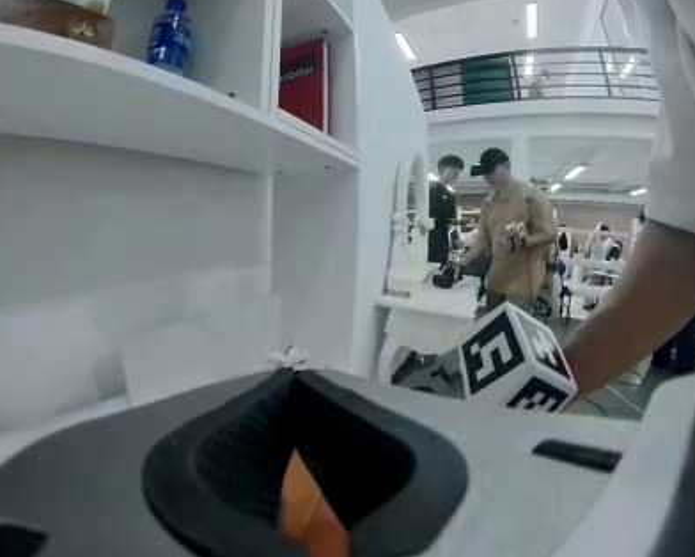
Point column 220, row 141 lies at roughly 33.0 cm from the camera.
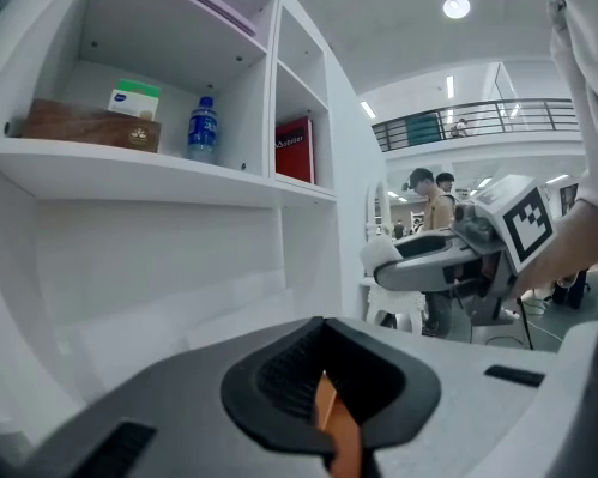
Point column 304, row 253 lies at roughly 65.9 cm from the camera.
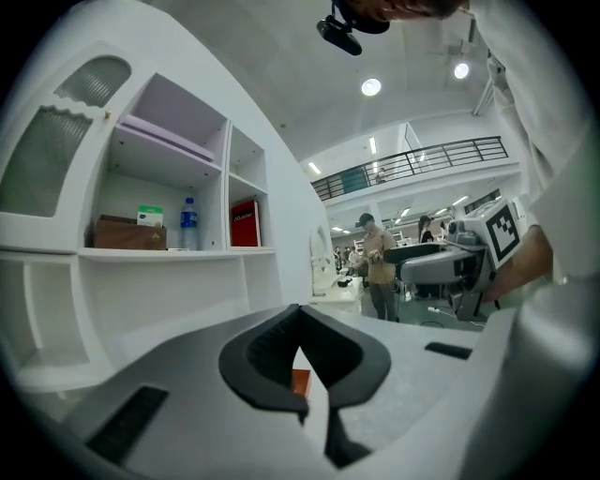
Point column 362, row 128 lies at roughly 372.4 cm from the camera.
